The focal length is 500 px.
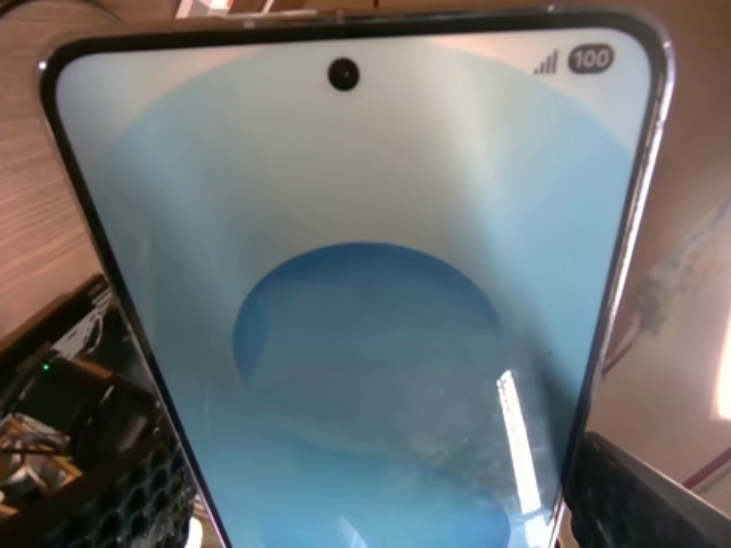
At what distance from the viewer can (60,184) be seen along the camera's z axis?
1.320 ft

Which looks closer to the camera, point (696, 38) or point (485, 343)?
point (485, 343)

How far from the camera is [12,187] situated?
0.348m

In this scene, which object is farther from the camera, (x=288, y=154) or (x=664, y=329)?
(x=664, y=329)

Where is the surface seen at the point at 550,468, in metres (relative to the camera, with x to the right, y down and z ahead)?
(0.034, 0.035, 0.088)

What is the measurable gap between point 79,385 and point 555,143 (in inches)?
21.58

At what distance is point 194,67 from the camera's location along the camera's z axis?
0.063 meters

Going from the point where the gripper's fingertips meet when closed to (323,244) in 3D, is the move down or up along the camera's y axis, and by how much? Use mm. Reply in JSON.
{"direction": "up", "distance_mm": 38}

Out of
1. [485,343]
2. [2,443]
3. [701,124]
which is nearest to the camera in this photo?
[485,343]

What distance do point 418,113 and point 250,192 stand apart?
0.025 meters

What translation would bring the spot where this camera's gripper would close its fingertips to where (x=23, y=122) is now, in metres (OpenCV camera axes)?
(-0.219, -0.130, 0.225)

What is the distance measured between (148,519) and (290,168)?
0.061 meters

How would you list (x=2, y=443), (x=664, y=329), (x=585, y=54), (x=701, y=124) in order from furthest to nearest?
1. (x=664, y=329)
2. (x=701, y=124)
3. (x=2, y=443)
4. (x=585, y=54)

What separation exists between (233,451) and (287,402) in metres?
0.015

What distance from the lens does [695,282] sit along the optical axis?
8.331 feet

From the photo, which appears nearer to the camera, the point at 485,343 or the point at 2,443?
the point at 485,343

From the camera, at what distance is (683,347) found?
100.38 inches

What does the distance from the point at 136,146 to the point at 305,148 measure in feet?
0.074

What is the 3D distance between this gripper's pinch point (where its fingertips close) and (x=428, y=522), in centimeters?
1.8

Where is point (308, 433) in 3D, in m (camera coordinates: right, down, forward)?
(-0.010, 0.028, 0.087)

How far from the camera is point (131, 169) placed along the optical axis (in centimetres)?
6.8

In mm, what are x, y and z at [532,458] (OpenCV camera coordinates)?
(30, 34, 88)

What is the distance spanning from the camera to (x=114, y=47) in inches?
2.40

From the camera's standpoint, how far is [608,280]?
0.229 feet

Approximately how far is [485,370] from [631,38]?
0.051 metres

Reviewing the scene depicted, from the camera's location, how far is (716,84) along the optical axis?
75.7cm

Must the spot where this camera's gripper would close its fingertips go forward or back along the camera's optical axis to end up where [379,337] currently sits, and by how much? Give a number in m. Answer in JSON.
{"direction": "back", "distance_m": 0.017}
